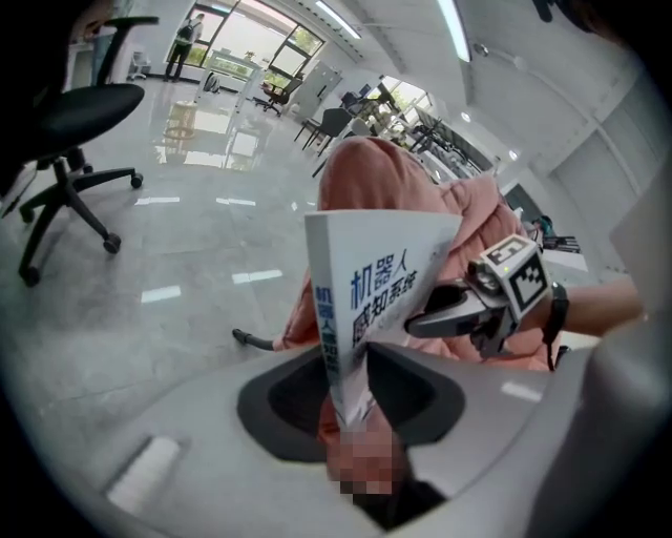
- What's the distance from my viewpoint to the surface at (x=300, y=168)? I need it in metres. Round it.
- 1.48 m
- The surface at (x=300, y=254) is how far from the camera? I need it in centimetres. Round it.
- 80 cm
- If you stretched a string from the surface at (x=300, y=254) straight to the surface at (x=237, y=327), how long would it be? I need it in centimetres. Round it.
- 46 cm
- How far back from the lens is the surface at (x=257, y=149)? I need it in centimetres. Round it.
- 120 cm
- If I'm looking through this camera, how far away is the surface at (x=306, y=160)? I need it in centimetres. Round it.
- 174 cm
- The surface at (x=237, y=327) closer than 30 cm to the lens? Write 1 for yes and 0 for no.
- 0
